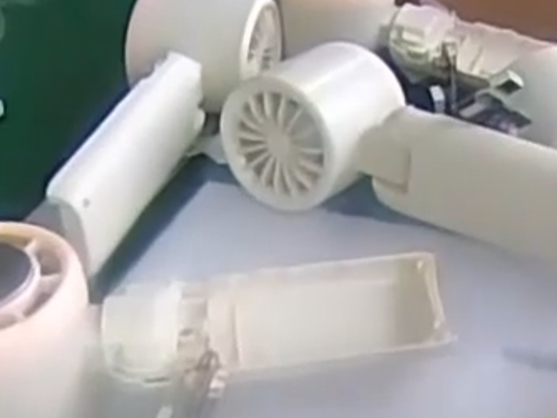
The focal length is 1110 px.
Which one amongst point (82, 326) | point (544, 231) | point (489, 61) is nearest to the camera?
point (82, 326)

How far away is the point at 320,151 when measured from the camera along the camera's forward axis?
1.362ft

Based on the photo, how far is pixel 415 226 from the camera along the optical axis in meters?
0.418

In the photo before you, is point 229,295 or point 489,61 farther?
point 489,61

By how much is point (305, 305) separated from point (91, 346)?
69 millimetres

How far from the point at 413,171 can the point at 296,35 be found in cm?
12.5

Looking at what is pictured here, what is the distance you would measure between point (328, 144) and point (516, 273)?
0.272 ft

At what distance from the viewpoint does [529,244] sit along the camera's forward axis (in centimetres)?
39.1

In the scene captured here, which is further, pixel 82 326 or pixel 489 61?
pixel 489 61

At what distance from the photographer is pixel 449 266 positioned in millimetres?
399

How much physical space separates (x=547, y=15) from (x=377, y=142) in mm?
159

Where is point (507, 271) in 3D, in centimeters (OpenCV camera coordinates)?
(8.2, 2.2, 39.5)

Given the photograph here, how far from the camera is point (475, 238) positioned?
15.87 inches

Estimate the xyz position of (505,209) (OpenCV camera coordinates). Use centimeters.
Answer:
(8.0, 0.0, 39.0)

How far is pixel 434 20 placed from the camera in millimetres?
503

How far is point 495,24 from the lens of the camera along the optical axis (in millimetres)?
525

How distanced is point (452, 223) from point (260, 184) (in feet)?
0.258

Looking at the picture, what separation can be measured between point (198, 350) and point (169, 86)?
133mm

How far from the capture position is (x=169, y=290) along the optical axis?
1.212 feet

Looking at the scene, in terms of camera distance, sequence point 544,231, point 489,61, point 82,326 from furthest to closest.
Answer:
point 489,61 > point 544,231 > point 82,326

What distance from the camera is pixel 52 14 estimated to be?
2.220 feet

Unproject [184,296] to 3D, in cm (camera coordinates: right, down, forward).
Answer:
(-2.9, 2.8, 37.1)
